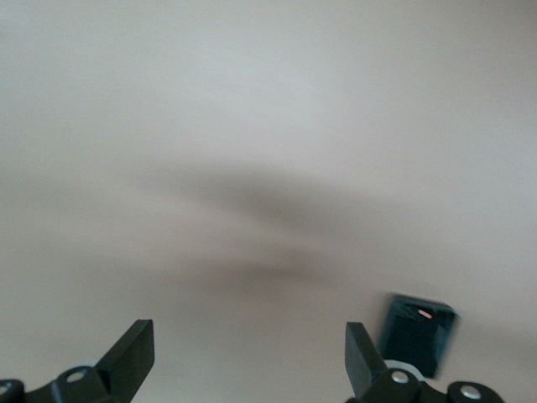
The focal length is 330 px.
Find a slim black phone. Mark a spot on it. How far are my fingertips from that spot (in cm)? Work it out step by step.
Where the fingertips would meet: at (250, 328), depth: about 16.4 cm
Slim black phone: at (416, 332), depth: about 33.7 cm
Forward = object depth - fingertip depth = 33.7 - 16.4 = 17.3 cm
Right of the fingertips: about 16.2 cm
Down from the fingertips: about 7.0 cm
Distance = sqrt(forward^2 + right^2 + down^2) = sqrt(17.3^2 + 16.2^2 + 7.0^2) = 24.7 cm
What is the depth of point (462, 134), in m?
0.308
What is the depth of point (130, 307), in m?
0.347
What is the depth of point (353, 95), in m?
0.300
